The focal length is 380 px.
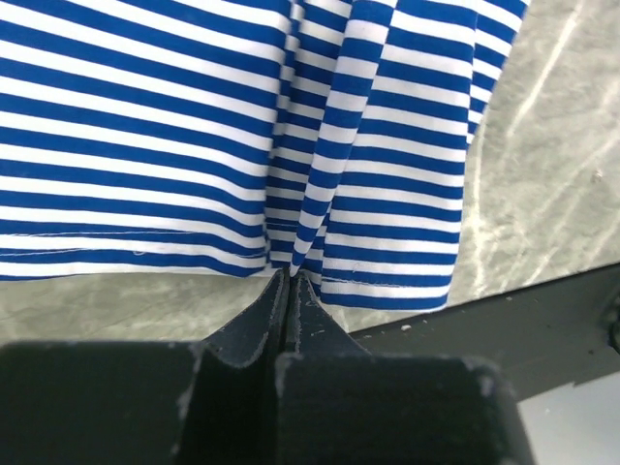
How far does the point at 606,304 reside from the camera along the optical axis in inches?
11.57

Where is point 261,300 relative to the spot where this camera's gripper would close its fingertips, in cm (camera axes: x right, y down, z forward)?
(-0.8, 0.1, -4.0)

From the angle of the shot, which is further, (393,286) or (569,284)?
(569,284)

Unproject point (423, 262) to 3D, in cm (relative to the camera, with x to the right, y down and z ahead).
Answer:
(5.5, 1.3, 18.0)

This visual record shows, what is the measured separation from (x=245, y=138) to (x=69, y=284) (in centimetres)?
9.3

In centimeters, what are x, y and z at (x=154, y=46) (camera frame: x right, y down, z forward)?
(-5.3, -6.5, 12.9)

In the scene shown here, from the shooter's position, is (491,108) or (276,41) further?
(491,108)

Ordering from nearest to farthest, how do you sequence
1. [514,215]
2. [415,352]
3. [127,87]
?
[127,87] < [514,215] < [415,352]

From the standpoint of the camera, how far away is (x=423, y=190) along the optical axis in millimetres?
169

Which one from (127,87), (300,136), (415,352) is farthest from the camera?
(415,352)

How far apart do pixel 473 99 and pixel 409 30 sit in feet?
0.149

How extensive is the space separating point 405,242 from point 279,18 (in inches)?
4.18

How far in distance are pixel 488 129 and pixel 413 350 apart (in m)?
0.138

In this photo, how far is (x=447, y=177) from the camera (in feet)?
0.550

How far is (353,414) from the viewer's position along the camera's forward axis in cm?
3.1

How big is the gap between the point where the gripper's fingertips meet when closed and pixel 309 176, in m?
0.041

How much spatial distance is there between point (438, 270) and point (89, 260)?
154 mm

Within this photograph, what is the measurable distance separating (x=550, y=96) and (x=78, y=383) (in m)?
0.229

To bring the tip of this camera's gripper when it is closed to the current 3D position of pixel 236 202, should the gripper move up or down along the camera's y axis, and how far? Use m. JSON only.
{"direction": "up", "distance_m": 0.031}

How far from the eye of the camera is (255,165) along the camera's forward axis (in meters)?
0.150

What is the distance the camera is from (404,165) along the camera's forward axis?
16.4cm

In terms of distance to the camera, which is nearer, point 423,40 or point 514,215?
point 423,40

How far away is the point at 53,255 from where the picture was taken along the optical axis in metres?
0.145

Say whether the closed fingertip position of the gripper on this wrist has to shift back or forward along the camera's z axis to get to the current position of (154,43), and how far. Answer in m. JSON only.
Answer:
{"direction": "back", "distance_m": 0.021}

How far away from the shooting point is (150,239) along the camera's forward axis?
0.155m

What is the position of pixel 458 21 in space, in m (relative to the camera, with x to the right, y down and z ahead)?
(0.056, -0.079, 0.140)

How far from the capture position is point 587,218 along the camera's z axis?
9.58 inches
